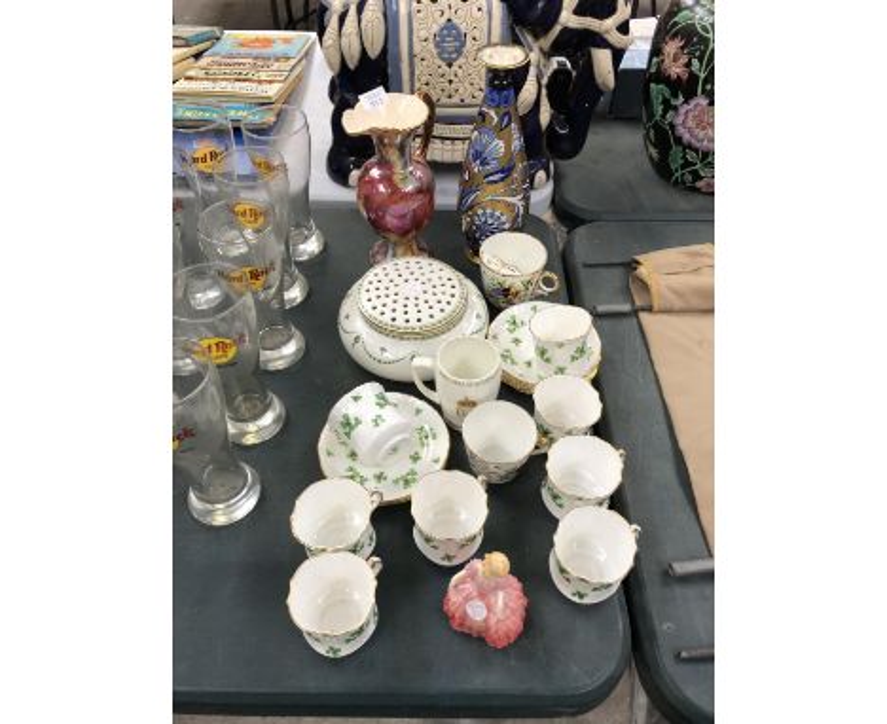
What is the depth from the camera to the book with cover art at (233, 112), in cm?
128.7
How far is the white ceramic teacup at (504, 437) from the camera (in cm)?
82.8
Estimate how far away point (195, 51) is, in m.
1.503
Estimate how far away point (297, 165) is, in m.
1.110
